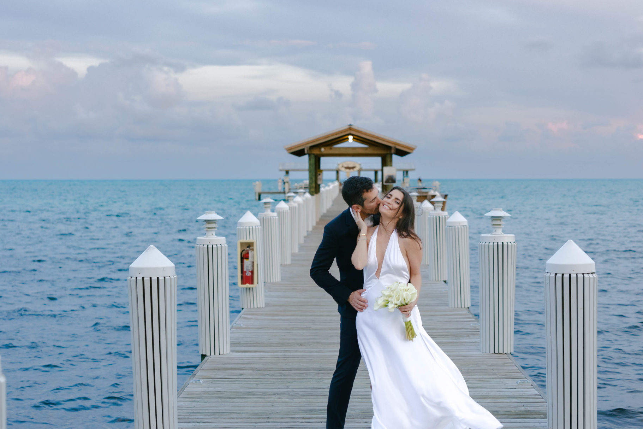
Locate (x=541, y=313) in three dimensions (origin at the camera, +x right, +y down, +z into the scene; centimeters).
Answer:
(577, 259, 1906)

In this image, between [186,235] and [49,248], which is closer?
[49,248]

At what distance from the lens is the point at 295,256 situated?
17.8m

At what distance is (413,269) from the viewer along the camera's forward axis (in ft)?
16.1

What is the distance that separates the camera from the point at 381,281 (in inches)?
192

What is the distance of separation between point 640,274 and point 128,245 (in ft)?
90.4

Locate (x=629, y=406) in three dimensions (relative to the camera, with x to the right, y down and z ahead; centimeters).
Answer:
(459, 285, 1074)

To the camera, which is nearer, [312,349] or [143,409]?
[143,409]

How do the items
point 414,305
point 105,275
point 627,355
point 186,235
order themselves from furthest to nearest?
point 186,235, point 105,275, point 627,355, point 414,305

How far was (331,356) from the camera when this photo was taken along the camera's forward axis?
8.01m

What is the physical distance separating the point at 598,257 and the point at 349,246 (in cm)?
3199

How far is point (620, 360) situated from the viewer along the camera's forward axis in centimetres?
1389

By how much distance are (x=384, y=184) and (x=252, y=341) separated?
1893 centimetres

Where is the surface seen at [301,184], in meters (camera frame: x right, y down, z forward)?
(-1.26, -1.85, 45.54)

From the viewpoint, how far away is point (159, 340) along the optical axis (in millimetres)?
5259

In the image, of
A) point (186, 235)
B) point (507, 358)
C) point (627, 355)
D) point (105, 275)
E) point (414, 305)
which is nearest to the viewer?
point (414, 305)

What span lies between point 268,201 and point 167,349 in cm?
904

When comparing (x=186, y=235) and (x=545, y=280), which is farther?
(x=186, y=235)

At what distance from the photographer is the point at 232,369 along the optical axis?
292 inches

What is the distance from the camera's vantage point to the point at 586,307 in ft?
16.8

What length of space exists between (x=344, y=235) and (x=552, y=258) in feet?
5.27

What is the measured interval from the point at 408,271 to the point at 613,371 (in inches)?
382

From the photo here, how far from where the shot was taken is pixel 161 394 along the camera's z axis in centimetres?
533
